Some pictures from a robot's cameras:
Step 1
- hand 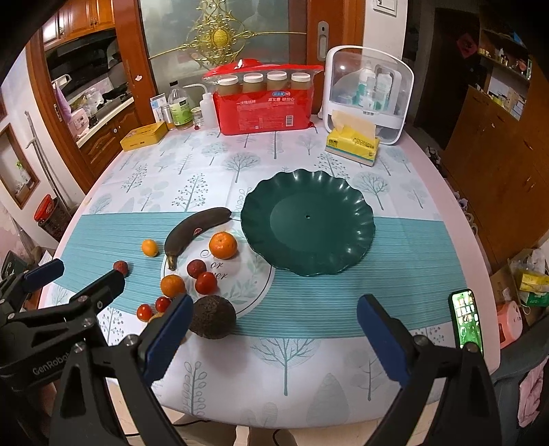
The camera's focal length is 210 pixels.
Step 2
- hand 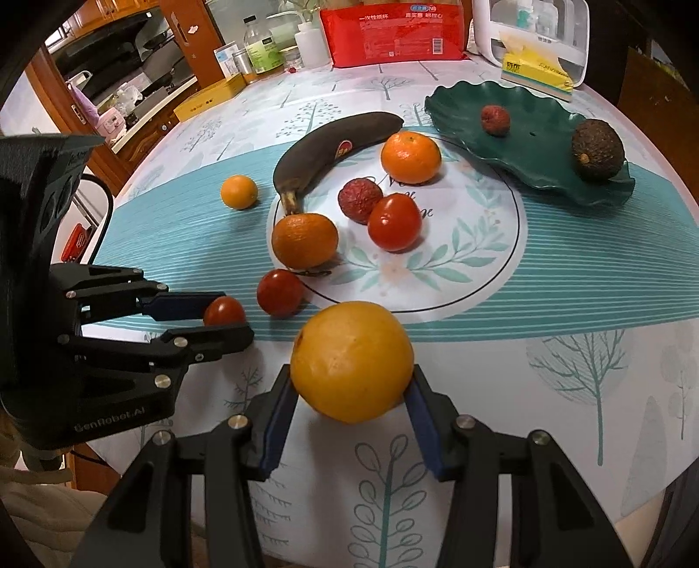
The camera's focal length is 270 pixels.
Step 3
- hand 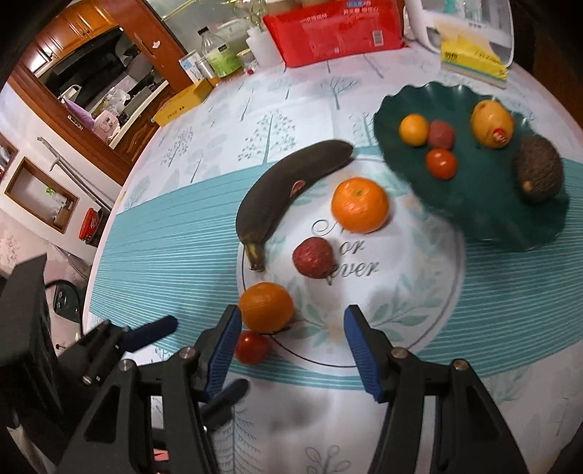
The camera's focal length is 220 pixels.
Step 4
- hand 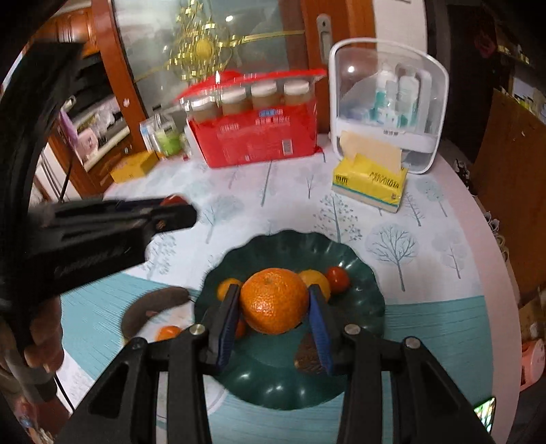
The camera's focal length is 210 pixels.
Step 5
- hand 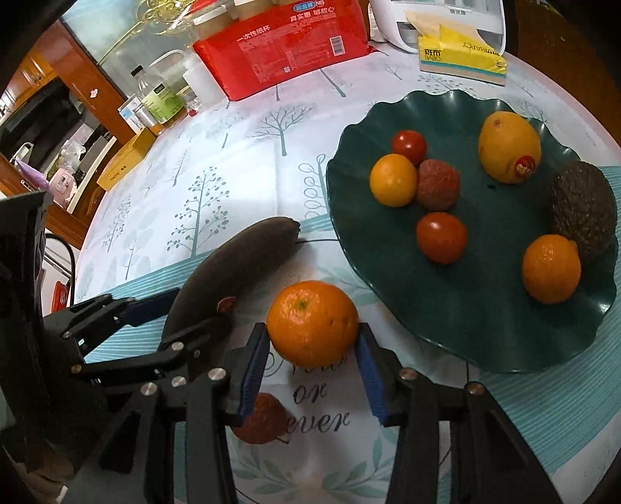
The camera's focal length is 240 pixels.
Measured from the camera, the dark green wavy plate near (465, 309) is 4 inches away.
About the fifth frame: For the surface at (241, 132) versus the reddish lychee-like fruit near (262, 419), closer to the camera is the reddish lychee-like fruit near (262, 419).
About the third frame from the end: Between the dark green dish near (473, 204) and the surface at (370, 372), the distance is 7 inches.
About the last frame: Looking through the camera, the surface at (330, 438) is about 4 inches away.
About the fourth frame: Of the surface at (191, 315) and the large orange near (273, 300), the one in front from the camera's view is the large orange near (273, 300).
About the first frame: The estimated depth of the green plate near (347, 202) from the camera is 16 inches.
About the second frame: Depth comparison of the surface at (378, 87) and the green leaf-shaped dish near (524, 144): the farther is the surface at (378, 87).
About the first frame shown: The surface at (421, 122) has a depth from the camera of 91 inches.
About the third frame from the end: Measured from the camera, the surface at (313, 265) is 6 inches away.
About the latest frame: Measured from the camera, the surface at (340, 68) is 12 inches away.
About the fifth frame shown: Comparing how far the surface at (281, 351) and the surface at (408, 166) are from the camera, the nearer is the surface at (281, 351).
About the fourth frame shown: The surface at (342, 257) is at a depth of 11 inches.
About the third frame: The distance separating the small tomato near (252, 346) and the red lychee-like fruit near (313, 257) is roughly 3 inches.
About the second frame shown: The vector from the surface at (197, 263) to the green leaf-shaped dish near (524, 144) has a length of 13 inches.
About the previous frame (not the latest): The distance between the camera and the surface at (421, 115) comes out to 12 inches.
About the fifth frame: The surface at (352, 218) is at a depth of 5 inches.
